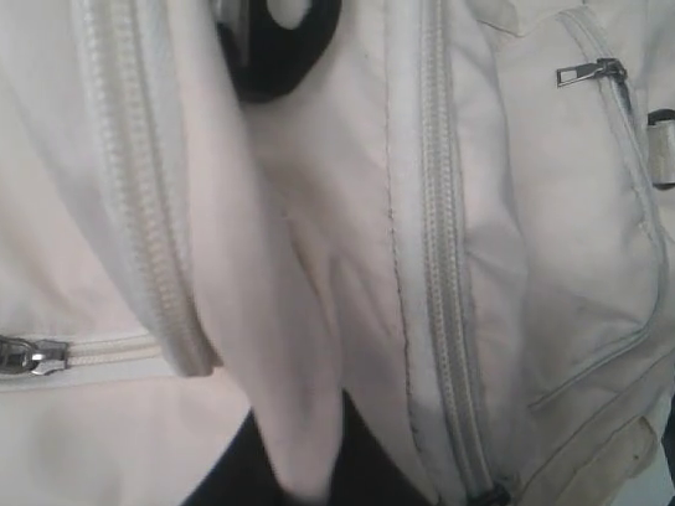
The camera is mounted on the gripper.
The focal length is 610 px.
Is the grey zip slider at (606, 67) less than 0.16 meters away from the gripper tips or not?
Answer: no
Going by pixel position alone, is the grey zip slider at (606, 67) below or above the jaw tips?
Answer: above
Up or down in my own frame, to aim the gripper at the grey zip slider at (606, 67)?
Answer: up
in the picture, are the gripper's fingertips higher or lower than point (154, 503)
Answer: higher
